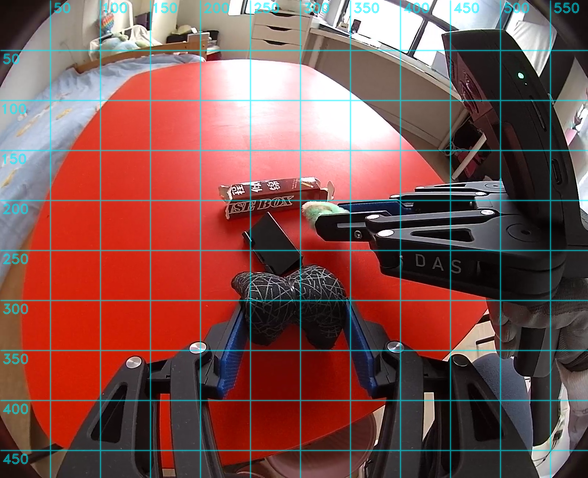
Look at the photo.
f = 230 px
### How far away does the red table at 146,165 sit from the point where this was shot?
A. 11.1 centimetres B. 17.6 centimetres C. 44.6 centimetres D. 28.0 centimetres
B.

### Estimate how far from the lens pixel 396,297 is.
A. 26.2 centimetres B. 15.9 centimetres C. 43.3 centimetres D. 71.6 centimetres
B.

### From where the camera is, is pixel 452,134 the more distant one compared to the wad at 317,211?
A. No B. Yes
B.

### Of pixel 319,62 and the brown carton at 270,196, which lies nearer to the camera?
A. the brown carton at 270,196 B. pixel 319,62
A.

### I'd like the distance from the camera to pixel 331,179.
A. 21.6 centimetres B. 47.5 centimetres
A.

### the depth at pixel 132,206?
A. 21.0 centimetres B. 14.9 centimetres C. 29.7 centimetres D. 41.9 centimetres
B.

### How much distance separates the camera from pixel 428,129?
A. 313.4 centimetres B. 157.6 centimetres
B.

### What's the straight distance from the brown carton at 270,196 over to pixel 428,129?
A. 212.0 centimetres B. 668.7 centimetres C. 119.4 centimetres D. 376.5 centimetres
A.

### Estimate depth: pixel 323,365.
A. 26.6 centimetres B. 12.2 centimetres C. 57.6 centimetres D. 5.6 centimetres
B.

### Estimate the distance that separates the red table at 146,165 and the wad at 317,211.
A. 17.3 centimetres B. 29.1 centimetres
A.

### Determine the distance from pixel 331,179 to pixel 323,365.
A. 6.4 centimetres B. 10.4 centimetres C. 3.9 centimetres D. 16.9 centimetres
D.

